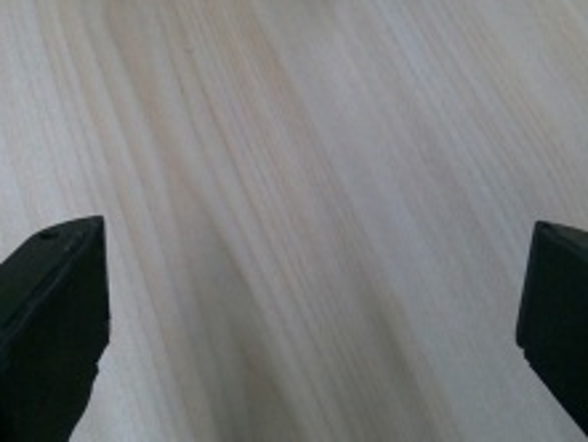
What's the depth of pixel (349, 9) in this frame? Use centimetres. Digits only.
16.2
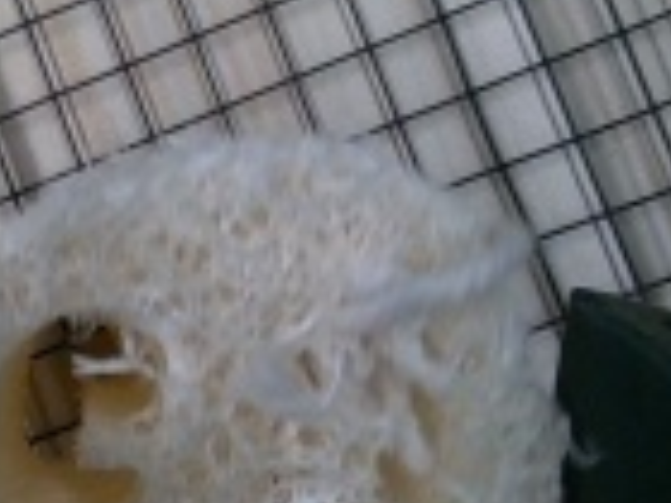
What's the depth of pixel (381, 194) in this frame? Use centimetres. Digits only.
8.8
